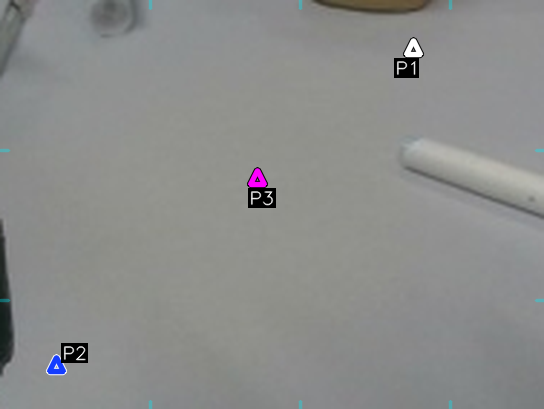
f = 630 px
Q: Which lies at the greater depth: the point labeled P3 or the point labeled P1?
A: point labeled P1
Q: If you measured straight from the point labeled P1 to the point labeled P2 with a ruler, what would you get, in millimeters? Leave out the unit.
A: 214
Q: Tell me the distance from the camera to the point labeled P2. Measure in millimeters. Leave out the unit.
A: 203
